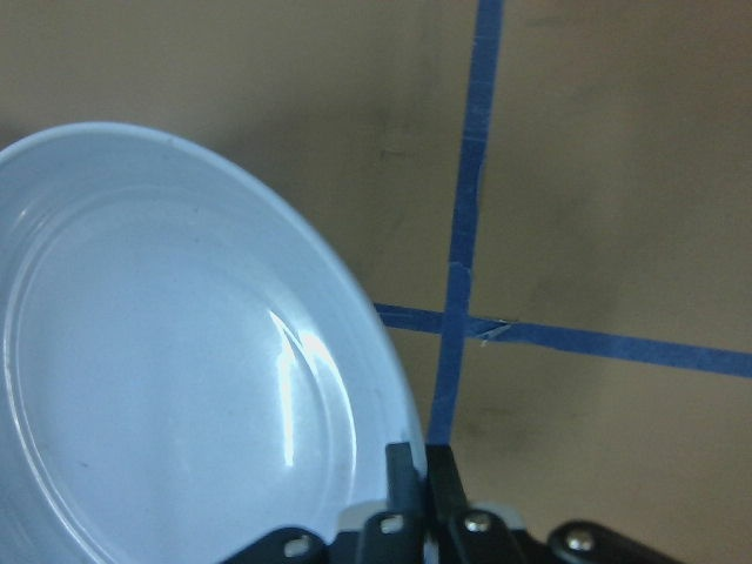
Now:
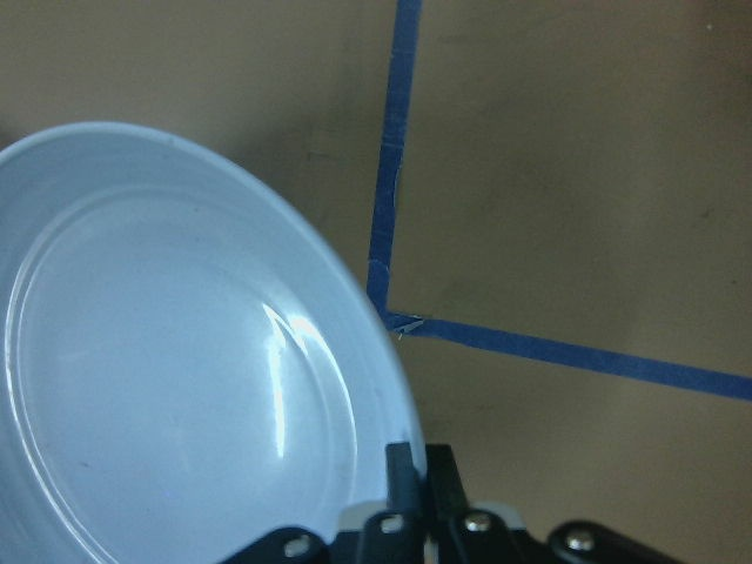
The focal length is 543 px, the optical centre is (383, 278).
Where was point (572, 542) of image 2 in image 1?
on the gripper
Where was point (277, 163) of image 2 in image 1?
[349, 164]
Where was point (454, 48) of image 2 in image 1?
[542, 32]
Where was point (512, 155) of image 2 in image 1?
[608, 145]
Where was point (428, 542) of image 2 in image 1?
on the gripper
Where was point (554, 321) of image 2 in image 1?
[654, 321]
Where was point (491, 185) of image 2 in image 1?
[584, 177]
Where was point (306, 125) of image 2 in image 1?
[379, 121]
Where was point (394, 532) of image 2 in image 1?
on the gripper
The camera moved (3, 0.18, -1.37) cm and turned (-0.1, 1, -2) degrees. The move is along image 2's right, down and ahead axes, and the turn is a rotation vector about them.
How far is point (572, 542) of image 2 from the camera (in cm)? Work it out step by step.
In image 1: it moves with the camera, so can't triangulate
Depth by eye ≈ 10.4 cm
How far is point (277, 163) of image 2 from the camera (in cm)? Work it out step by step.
In image 1: (349, 164)
Lens distortion: small
Without the rotation = (349, 164) rotated by (0.1, -1, 2) degrees = (343, 162)
Parallax in x = 343 − 277 = 66 px
Pixels from centre = 343 − 383 = -40 px
Depth = (focal length × move right − pixels from centre × move ahead) / parallax = (543 × 3 − (-40) × (-1.37)) / 66 = (1629 − 54.8) / 66 = 1574.2 / 66 = 23.9 cm
